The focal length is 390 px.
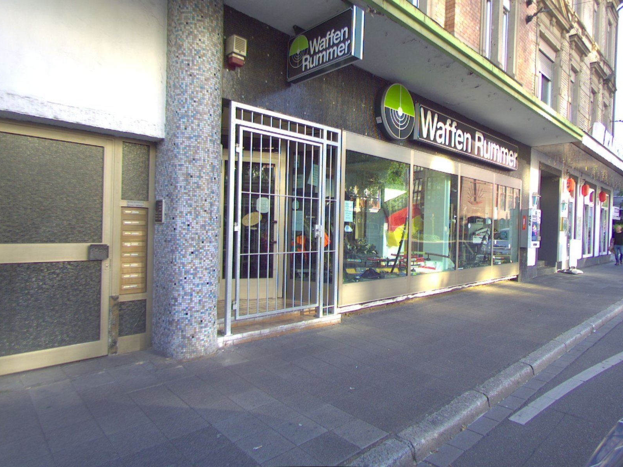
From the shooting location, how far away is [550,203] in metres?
13.0

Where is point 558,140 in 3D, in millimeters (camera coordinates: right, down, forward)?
(6645, -2403, 10217)

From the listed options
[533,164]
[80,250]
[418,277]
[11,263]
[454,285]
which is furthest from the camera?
[533,164]

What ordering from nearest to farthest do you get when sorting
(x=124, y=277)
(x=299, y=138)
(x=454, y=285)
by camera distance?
(x=124, y=277), (x=299, y=138), (x=454, y=285)

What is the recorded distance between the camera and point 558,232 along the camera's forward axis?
12.9m

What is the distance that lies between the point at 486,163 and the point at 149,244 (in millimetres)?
7568

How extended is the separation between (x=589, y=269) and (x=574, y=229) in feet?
5.01

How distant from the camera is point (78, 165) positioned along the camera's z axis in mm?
3834

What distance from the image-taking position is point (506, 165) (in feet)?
30.7

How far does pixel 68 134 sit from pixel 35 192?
2.01 ft

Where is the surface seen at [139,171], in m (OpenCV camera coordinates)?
(-1.84, -0.64, 4.20)

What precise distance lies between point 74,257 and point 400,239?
231 inches

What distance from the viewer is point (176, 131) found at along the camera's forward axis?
13.0ft

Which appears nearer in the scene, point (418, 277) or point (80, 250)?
point (80, 250)

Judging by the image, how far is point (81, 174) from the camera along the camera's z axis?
3.85 meters

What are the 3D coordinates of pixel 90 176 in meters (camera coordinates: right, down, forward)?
(-2.20, -0.54, 3.92)

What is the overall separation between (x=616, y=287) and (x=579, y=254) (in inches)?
229

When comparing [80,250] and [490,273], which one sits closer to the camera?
[80,250]

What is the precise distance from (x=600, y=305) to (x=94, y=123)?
879 centimetres

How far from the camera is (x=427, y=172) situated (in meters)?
8.32

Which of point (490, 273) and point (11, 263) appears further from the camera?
point (490, 273)

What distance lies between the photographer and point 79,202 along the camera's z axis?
12.5 ft

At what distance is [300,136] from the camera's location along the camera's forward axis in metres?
5.01
